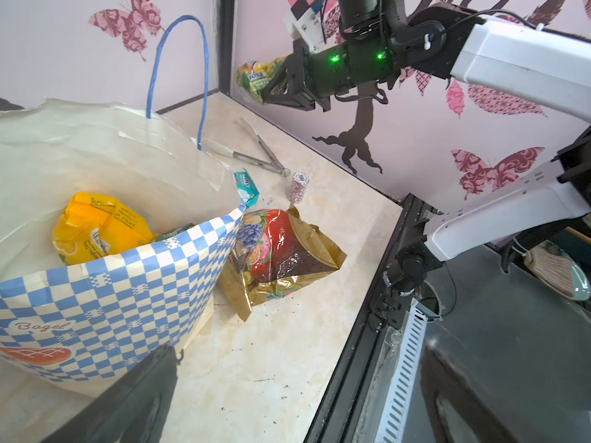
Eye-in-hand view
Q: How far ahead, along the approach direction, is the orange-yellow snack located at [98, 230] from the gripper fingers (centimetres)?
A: around 25.8 centimetres
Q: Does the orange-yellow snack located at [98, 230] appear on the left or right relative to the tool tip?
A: left
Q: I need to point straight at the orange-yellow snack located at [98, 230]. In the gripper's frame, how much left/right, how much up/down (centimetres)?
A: left by 28.6 centimetres, then down by 9.5 centimetres
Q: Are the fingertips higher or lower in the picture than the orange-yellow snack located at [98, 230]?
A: lower
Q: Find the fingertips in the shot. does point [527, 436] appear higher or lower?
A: lower
